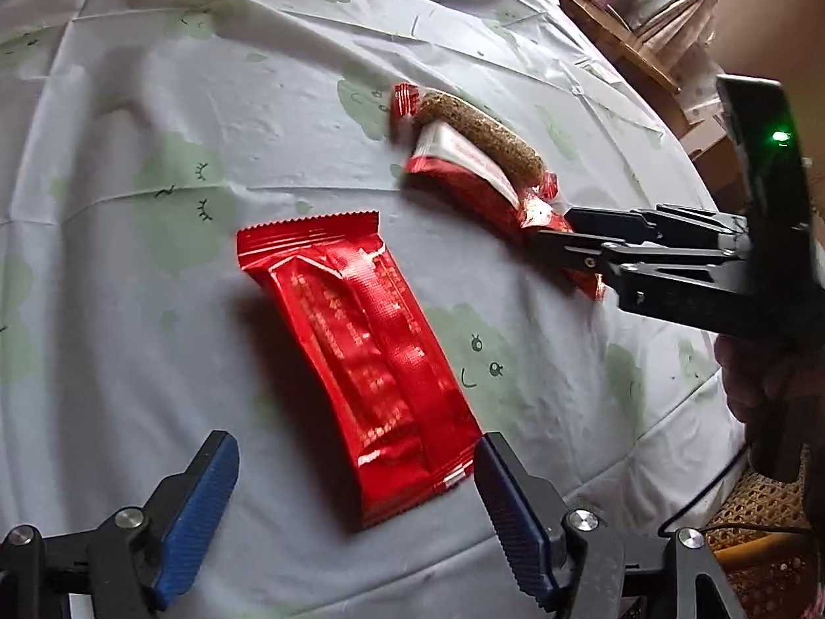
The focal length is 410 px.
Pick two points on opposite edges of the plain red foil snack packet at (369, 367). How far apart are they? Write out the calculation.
Actual size: about 11.6 cm
Opposite edges: (299, 219), (431, 498)
Size in the image = sqrt((431 - 299)^2 + (498 - 219)^2) = 309 px
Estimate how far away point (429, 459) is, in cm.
14.0
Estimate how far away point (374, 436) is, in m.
0.132
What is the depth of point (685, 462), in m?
0.213
